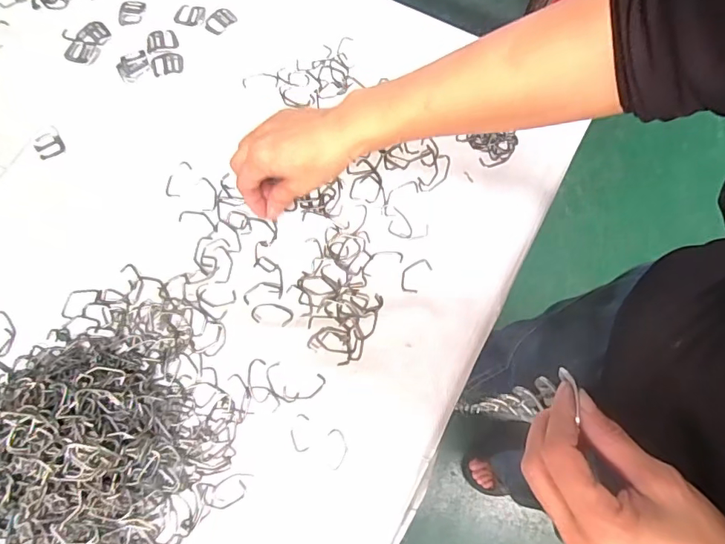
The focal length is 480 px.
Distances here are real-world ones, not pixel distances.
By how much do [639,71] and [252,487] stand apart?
0.400 meters

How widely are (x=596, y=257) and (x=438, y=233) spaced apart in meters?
0.920

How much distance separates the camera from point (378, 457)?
40.6 centimetres

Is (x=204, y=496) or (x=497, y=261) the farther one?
(x=497, y=261)

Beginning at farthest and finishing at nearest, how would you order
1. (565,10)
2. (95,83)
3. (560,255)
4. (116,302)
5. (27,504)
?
(560,255)
(95,83)
(116,302)
(27,504)
(565,10)

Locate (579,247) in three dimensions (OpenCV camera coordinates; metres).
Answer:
(0.548, -0.063, 1.222)

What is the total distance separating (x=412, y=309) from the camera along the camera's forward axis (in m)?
0.431

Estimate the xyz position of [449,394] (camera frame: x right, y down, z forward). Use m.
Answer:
(0.075, 0.105, 0.414)

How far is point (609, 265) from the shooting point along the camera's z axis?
1.214 meters

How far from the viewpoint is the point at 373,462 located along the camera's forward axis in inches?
15.96

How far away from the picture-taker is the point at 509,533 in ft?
3.558

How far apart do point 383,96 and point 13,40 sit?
0.434 meters

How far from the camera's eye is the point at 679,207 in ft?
3.905

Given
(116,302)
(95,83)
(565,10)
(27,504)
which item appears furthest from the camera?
(95,83)

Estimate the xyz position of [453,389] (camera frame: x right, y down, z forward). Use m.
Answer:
(0.078, 0.100, 0.415)

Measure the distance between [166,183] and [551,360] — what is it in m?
0.466

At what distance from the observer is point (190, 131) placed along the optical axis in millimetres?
483

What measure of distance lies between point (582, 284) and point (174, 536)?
3.577 feet

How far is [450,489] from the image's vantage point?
110.9 centimetres

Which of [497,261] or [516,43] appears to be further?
[497,261]

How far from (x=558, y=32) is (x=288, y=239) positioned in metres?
0.275

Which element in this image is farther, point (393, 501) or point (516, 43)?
point (393, 501)

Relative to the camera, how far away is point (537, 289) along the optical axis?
1213 mm
